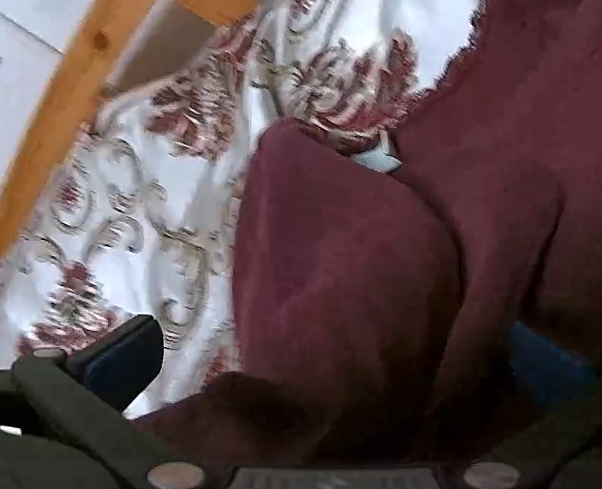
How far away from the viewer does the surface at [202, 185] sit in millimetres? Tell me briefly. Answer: That's 460 millimetres.
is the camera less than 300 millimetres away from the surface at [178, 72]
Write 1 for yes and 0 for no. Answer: 0
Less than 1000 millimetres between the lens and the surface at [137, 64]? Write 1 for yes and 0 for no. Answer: 1
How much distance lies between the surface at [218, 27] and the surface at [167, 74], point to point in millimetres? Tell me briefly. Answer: Just about 88 millimetres.
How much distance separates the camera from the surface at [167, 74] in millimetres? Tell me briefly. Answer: Roughly 537 millimetres.
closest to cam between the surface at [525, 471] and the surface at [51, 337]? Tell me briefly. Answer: The surface at [525, 471], I think.
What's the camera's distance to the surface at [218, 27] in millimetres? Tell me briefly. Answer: That's 482 millimetres.
